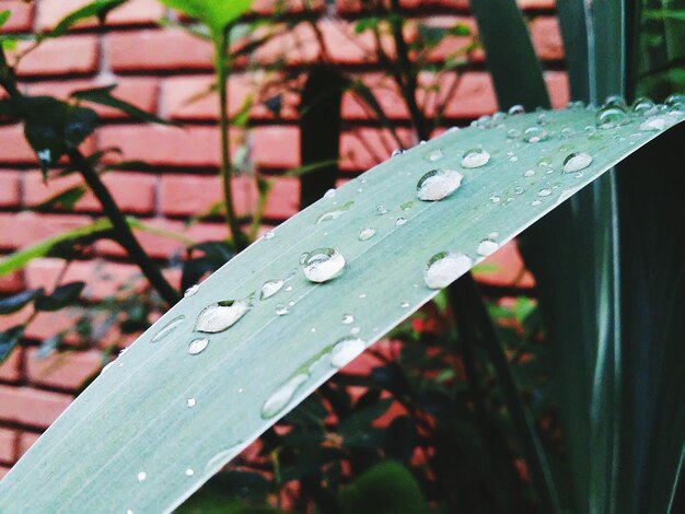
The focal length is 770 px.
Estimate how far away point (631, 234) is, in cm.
43.4
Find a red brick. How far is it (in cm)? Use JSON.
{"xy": [212, 194], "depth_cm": 112.0}
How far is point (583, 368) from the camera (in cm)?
48.6
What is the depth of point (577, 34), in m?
0.532
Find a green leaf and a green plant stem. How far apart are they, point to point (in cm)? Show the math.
Green leaf: at (116, 104), depth ≈ 54.9 cm
Green plant stem: at (223, 128), depth ≈ 62.2 cm
Offset across the image ≈ 6.5 cm
Depth offset = 62.2 - 54.9 = 7.3 cm
Straight-line distance = √(offset across the image² + depth offset²) = √(6.5² + 7.3²) = 9.8 cm
